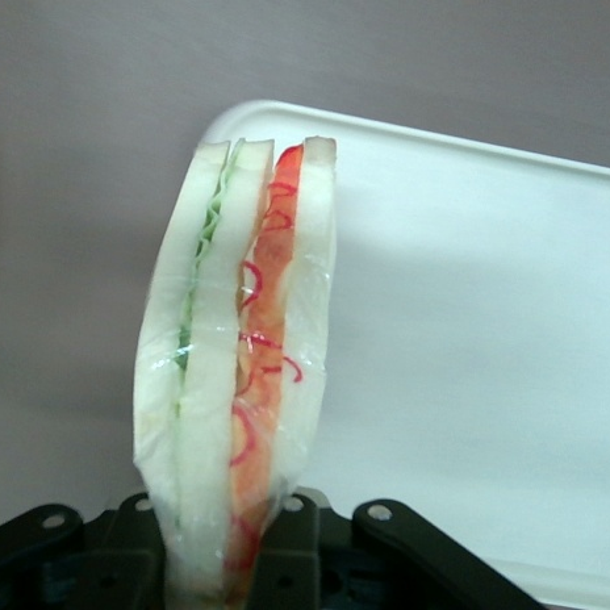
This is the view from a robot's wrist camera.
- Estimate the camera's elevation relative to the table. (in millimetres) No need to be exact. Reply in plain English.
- The lens's height over the table is 273 millimetres.
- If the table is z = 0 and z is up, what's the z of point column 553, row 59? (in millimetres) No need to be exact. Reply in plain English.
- Point column 553, row 59 is 0 millimetres above the table.
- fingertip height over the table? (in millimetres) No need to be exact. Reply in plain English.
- To bring its tips level with the table, the hand must descend 131 millimetres.
